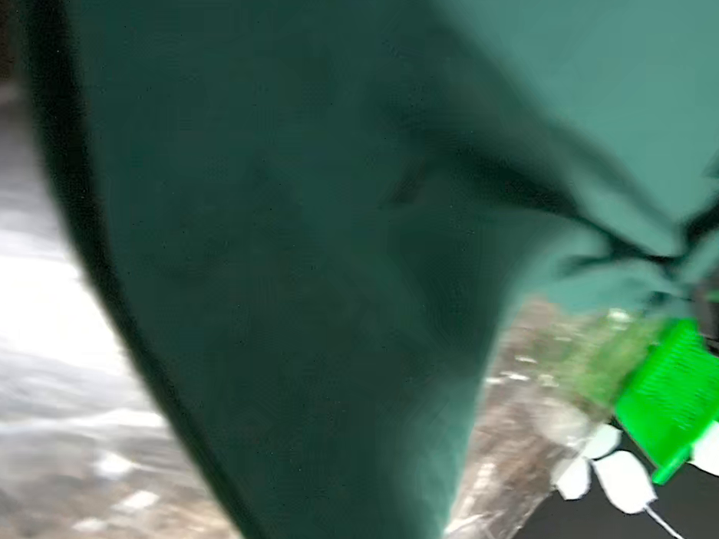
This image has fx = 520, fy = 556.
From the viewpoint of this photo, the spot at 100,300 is 99 millimeters away.
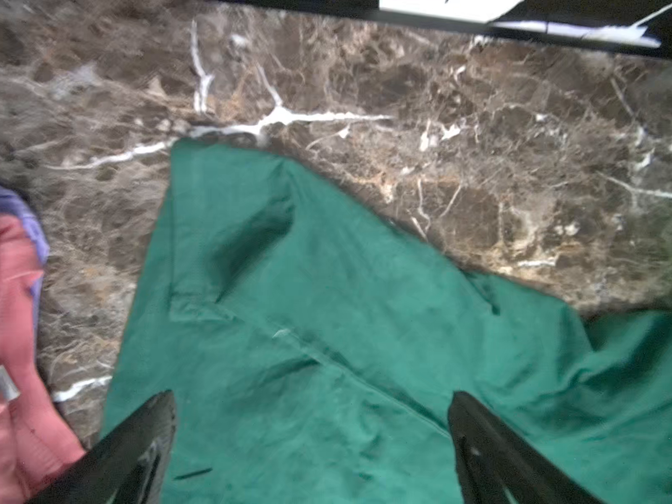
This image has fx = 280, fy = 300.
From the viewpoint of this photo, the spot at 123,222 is 216 millimeters away.
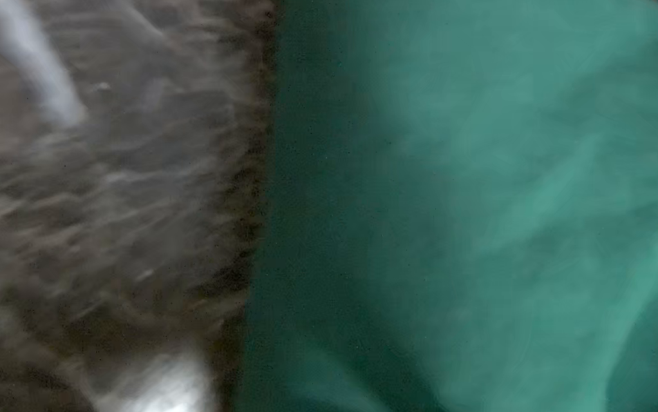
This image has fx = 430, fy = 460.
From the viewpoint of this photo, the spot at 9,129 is 72 millimeters away.
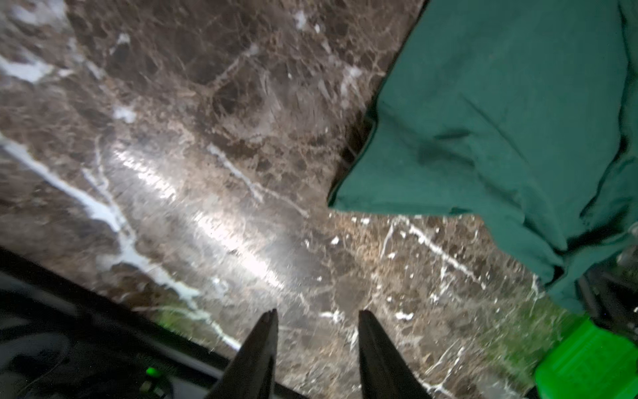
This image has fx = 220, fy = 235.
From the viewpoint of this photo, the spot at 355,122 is 157 millimeters away.
